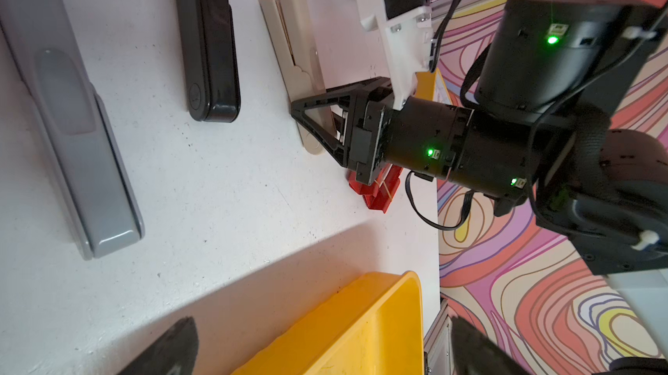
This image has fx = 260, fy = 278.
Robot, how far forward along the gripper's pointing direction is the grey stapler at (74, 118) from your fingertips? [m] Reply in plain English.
0.06m forward.
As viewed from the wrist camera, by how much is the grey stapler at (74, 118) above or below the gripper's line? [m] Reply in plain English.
A correction of 0.06m up.
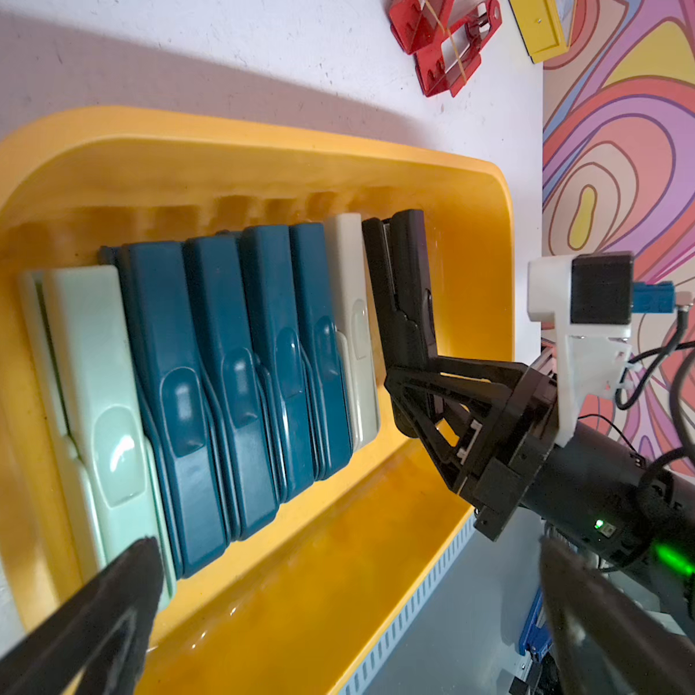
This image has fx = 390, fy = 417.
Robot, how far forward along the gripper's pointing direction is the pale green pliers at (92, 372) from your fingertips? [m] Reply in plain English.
0.05m forward.
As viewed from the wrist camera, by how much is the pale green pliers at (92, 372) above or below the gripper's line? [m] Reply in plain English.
A correction of 0.02m up.
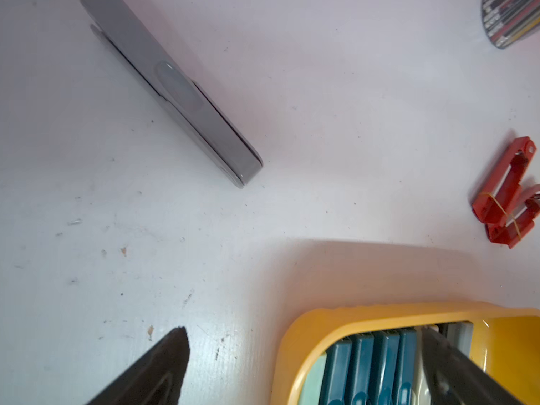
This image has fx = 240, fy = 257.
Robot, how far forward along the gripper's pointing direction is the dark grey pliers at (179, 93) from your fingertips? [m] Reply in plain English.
0.12m forward.
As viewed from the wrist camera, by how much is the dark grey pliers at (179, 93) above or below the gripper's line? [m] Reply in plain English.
A correction of 0.08m up.
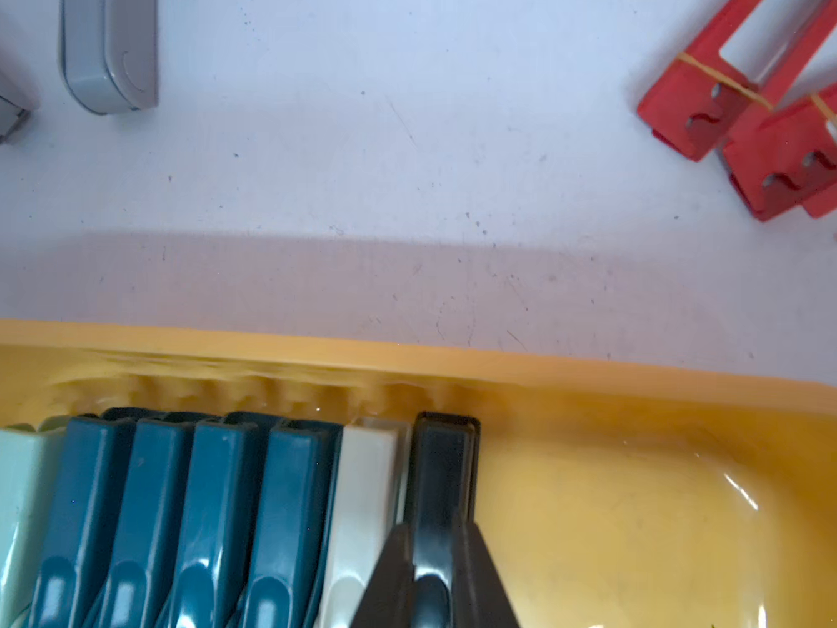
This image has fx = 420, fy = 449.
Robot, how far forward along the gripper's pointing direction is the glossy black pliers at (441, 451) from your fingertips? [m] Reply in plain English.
0.05m forward.
